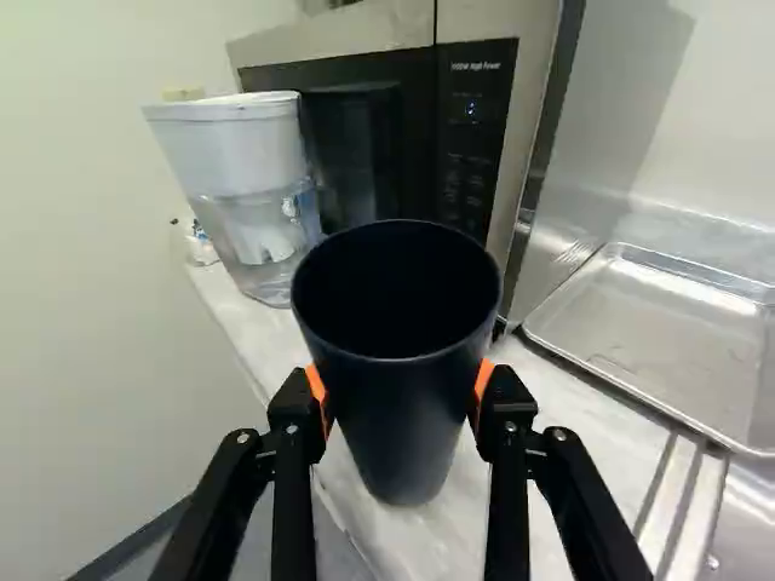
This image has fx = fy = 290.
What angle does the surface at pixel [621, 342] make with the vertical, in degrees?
85 deg.

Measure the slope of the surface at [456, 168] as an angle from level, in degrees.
88 deg.

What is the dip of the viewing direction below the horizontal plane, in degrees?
38 deg.

